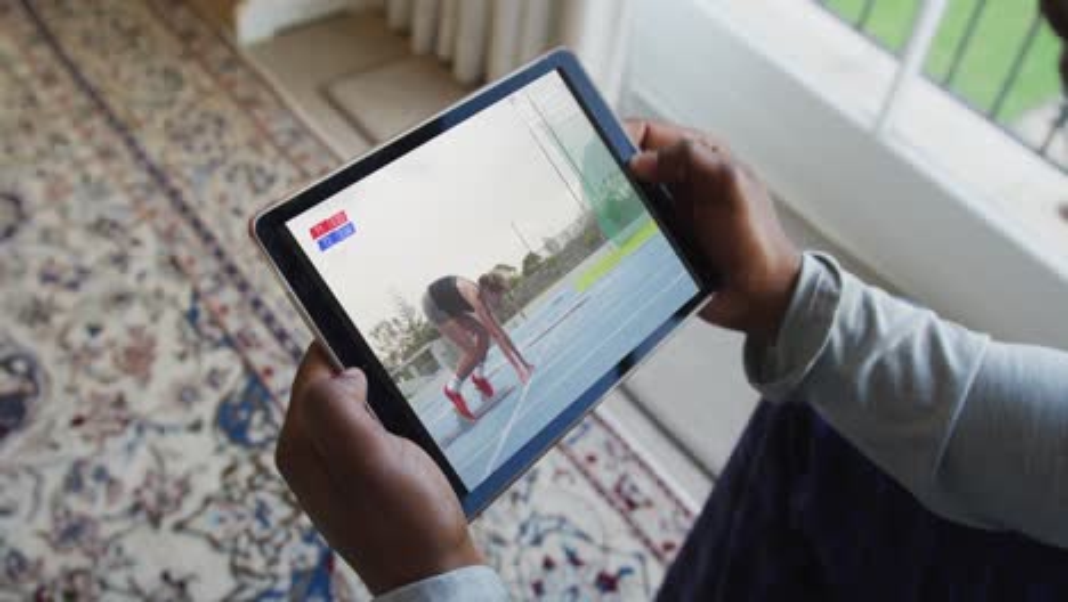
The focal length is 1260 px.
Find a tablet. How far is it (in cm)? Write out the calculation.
Position in the image: (489, 270)
Edge pixels: (348, 365), (630, 151)
Size in pixels = sqrt((630 - 348)**2 + (365 - 151)**2) = 354 px
Physical size ~ 21.0 cm
Distance from the camera = focal length * physical size / size in pixels = 1260 * 21.0 / 354 = 74.7 cm
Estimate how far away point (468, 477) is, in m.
0.716
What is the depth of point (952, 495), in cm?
72.3
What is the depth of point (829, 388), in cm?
76.3
